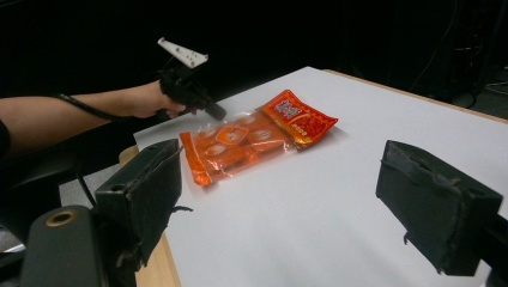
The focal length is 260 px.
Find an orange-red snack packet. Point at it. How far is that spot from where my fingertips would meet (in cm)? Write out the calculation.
Where the fingertips would meet: at (274, 158), depth ~ 11.2 cm
Orange-red snack packet: at (284, 126), depth ~ 47.3 cm
Ahead = object depth - fingertip depth = 47.3 - 11.2 = 36.1 cm
Right of the fingertips ~ 4.7 cm
Down from the fingertips ~ -3.7 cm
Straight-line distance = sqrt(ahead**2 + right**2 + down**2) = sqrt(36.1**2 + 4.7**2 + (-3.7)**2) = 36.6 cm
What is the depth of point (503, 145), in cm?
35.1
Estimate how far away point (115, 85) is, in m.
1.133
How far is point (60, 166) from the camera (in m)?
0.435
